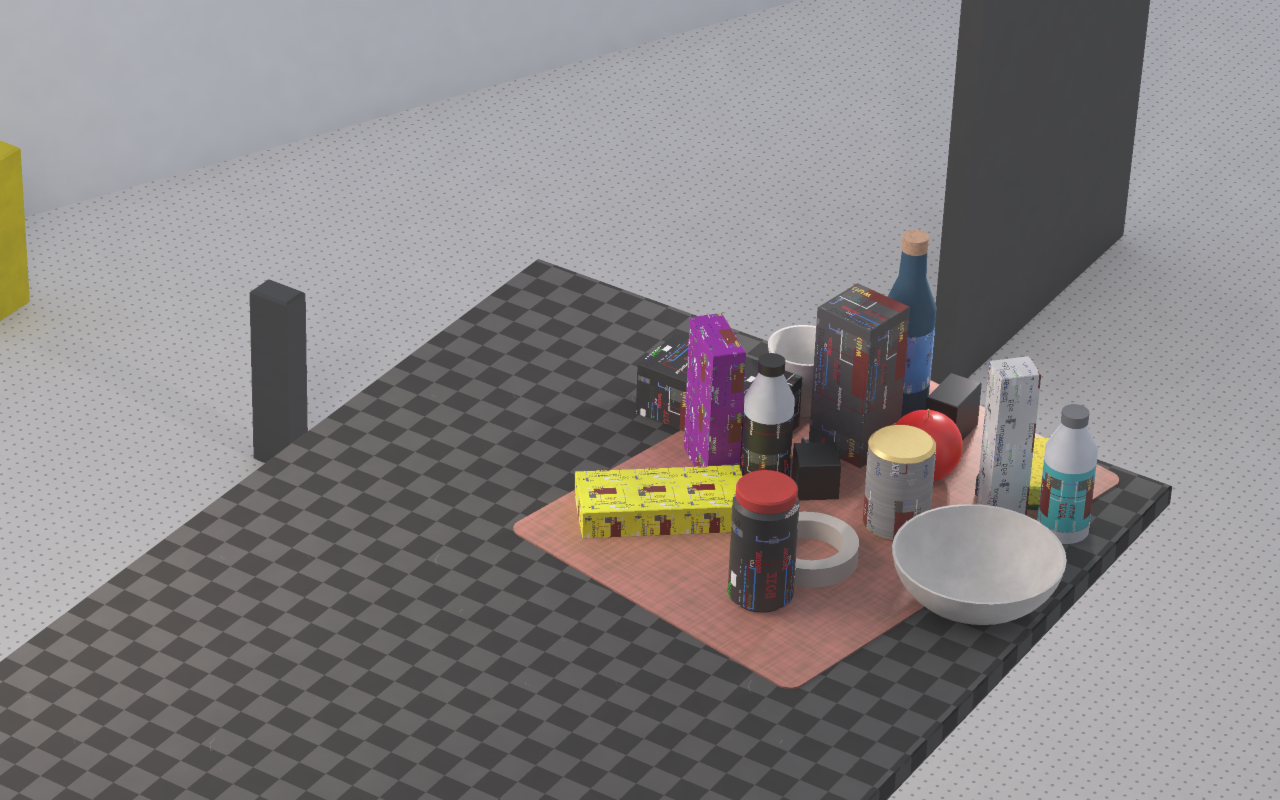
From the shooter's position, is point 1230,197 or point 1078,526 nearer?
point 1078,526

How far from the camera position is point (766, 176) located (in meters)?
6.755

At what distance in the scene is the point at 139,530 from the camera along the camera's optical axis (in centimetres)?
580.4

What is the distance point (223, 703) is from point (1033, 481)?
955 mm

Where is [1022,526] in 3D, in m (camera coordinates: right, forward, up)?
(0.415, 4.278, -0.137)

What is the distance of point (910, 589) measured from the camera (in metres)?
4.179

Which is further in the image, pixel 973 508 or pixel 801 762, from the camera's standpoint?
pixel 973 508

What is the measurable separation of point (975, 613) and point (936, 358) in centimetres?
204.0

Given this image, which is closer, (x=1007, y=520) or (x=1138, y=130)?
(x=1007, y=520)

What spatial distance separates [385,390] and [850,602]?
2.154ft

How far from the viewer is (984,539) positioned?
429.3 cm

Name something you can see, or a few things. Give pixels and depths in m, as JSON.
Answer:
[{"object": "box", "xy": [714, 392], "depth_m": 4.338}, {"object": "bottle", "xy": [768, 419], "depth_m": 4.339}]

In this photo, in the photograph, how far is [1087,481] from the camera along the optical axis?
430.2cm

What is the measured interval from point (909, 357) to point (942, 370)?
1687 millimetres

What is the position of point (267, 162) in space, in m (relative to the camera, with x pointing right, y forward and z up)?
(-0.637, 6.739, 0.406)

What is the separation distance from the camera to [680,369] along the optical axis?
4489 millimetres

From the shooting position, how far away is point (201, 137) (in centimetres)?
668.7

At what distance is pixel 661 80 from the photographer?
7035mm
